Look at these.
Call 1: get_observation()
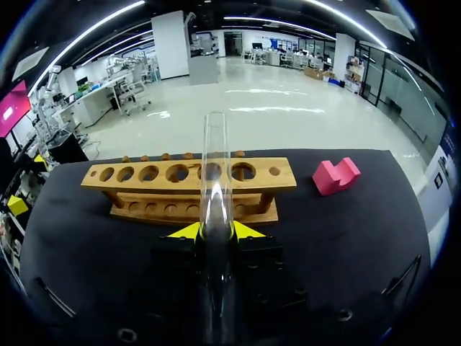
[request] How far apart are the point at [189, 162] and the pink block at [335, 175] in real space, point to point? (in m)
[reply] 0.202 meters
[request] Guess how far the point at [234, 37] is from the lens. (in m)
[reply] 4.410 meters
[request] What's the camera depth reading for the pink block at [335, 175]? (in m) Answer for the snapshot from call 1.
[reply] 0.179 meters
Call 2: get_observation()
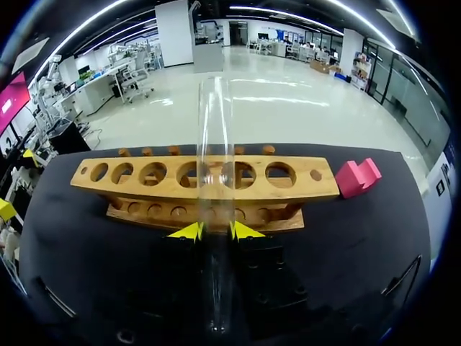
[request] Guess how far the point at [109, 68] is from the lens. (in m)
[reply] 2.490 meters
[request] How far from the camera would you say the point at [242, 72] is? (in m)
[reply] 2.946 meters
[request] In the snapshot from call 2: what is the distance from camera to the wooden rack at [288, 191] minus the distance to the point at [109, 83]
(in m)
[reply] -2.339 meters
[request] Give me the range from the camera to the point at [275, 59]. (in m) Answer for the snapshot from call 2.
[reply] 4.086 meters
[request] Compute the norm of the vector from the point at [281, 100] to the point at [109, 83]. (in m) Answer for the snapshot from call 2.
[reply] 3.689 meters
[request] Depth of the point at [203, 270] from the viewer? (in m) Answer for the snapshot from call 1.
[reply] 0.080 meters
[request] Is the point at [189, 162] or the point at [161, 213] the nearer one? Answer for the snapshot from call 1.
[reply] The point at [189, 162]
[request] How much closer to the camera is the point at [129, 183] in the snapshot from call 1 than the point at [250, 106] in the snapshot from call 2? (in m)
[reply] 1.772 meters
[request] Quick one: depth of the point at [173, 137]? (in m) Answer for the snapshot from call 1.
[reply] 1.723 meters
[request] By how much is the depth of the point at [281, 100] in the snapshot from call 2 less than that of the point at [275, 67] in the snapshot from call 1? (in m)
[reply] 2.724 meters
